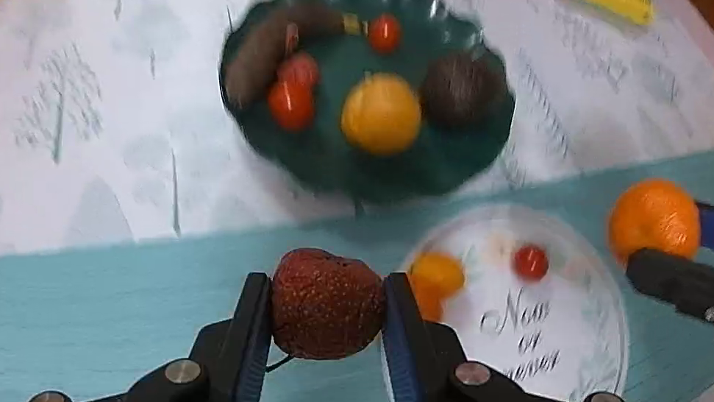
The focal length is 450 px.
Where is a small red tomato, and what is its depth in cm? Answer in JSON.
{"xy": [291, 101], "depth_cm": 31.9}
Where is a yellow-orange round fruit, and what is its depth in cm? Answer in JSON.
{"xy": [654, 214], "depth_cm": 13.5}
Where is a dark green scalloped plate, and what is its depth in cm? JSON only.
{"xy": [442, 157], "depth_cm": 33.8}
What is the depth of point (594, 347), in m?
0.277
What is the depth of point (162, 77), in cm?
36.4
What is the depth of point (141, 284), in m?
0.278
